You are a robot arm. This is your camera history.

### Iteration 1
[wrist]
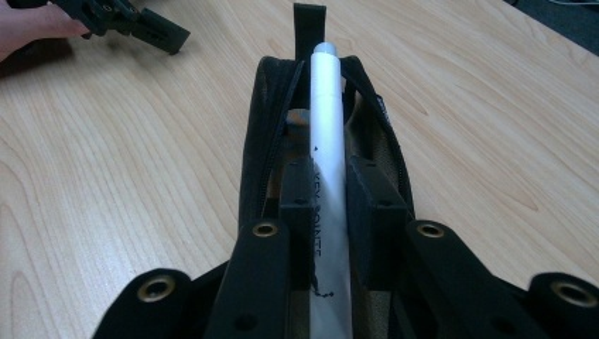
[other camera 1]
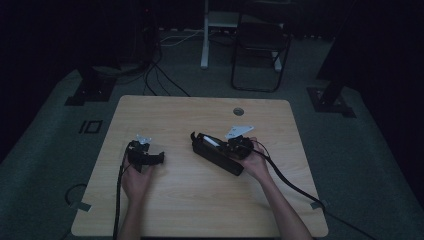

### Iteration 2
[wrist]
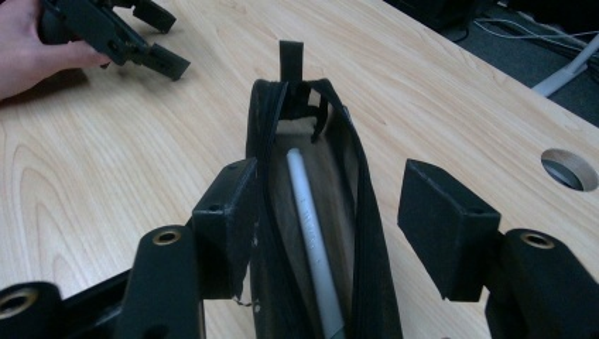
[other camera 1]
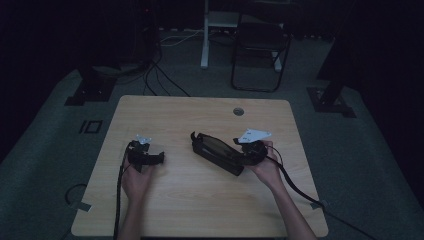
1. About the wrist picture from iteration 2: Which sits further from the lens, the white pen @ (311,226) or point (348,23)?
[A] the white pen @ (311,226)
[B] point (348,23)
B
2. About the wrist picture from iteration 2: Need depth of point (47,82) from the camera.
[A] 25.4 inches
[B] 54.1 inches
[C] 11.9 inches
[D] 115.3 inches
C
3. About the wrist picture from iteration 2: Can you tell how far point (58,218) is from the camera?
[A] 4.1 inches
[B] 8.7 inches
B
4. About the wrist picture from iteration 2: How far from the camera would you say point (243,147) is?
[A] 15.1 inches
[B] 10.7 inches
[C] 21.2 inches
B
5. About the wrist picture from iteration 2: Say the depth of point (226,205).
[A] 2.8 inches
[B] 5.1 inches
A
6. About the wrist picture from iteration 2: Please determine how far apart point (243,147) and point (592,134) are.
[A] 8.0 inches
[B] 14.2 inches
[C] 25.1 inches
B
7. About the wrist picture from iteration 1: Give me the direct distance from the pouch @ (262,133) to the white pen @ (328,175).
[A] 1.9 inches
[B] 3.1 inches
A
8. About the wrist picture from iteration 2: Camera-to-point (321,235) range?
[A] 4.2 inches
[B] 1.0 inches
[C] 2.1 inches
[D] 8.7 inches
D
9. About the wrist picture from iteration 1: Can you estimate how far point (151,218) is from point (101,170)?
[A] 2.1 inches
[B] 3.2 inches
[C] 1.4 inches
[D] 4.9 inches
A
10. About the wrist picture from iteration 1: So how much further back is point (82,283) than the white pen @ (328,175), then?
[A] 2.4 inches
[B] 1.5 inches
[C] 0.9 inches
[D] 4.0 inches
A
